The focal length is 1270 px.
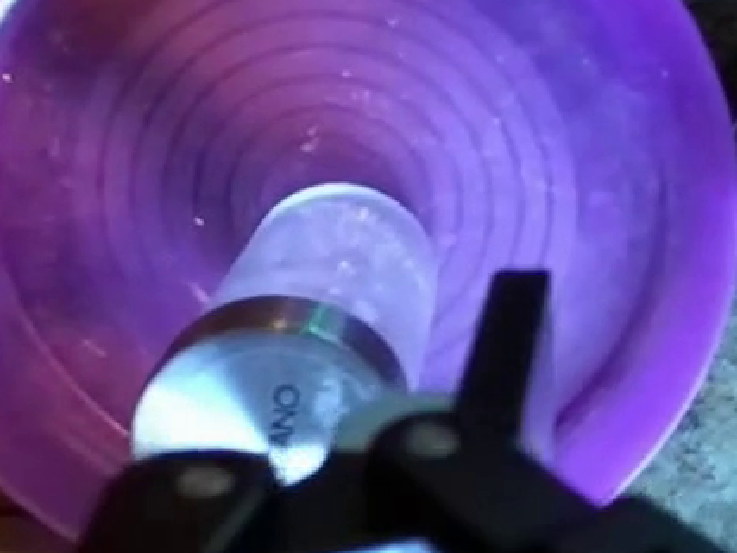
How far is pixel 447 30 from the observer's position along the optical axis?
282 millimetres

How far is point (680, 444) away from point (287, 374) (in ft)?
0.449

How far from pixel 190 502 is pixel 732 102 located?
0.677 ft

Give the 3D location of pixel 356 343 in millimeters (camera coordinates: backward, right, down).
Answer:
(-215, -1, 11)

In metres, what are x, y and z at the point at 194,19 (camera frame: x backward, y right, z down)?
(-0.291, -0.037, -0.057)

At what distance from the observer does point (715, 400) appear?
307 millimetres

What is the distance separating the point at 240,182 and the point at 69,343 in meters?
0.056

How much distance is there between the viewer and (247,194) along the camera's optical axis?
0.990ft

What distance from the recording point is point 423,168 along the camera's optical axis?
0.293 meters

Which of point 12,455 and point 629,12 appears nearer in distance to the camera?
point 629,12

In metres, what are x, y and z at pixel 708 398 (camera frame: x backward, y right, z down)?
(-0.307, 0.083, 0.031)

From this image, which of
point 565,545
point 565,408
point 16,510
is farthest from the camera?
point 16,510

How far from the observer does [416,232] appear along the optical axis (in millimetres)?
288

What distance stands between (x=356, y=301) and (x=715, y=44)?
110mm

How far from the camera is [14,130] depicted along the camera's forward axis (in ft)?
0.998

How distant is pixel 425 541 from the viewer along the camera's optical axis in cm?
11.0

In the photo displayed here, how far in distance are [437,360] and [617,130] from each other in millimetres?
70

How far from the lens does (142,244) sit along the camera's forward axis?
0.310 meters

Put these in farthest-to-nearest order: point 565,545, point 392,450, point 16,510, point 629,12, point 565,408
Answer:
point 16,510 → point 565,408 → point 629,12 → point 392,450 → point 565,545

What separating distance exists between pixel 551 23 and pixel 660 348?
0.078 m

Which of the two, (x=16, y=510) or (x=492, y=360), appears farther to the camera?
(x=16, y=510)

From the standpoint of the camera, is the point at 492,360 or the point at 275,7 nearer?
the point at 492,360

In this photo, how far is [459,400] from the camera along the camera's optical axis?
0.126m
